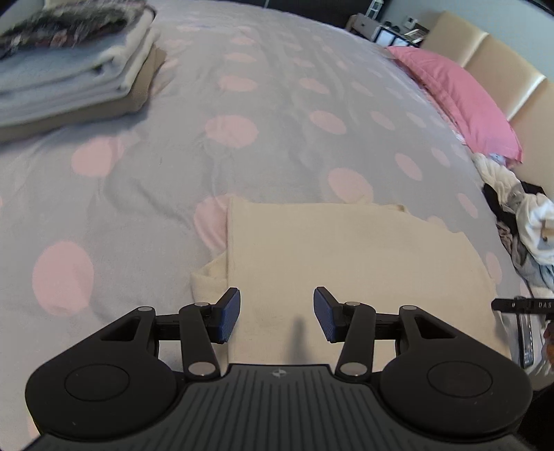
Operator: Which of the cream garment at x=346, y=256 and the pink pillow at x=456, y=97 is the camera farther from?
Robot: the pink pillow
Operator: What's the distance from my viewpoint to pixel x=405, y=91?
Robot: about 75.9cm
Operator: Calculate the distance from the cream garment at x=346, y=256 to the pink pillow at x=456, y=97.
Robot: about 99.0cm
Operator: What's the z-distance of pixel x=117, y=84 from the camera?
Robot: about 22.2cm
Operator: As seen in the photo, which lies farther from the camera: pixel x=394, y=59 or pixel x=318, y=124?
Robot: pixel x=394, y=59
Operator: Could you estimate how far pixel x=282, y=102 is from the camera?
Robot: about 41.2cm
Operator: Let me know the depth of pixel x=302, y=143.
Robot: about 36.2cm
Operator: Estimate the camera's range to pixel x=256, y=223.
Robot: about 25.1cm
